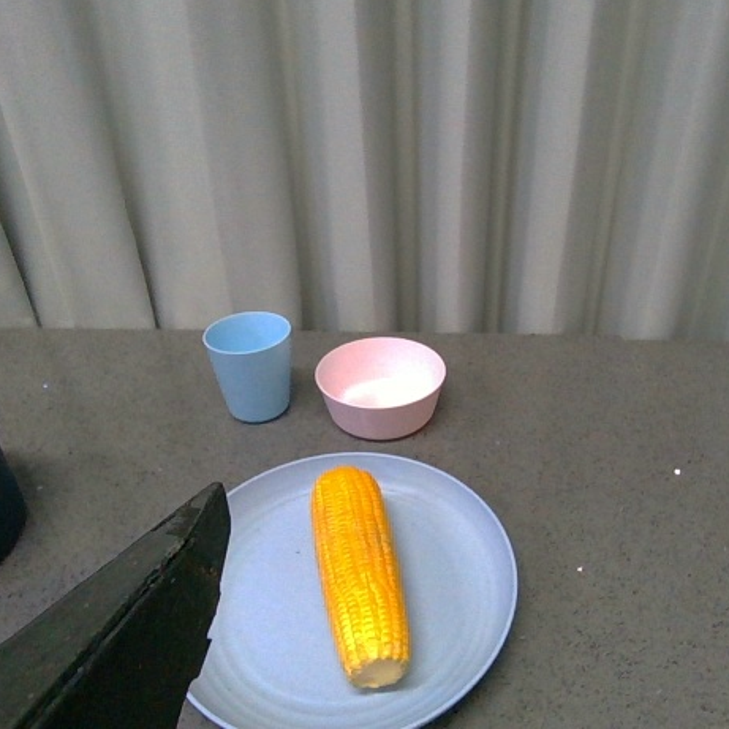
Query: what length is the blue cup
A: 2 inches
B: 1 inch
C: 8 inches
D: 4 inches
Result: D
Query: In the real world, how wide is the corn?
A: 3 inches
B: 2 inches
Result: B
Query: Let's figure out how wide the blue cup is.
A: 21 inches
B: 3 inches
C: 11 inches
D: 5 inches
Result: B
Query: Give the 3D distance separating the blue cup at [255, 332] and the corn at [356, 562].
A: 4 inches
B: 8 inches
C: 5 inches
D: 11 inches
Result: D
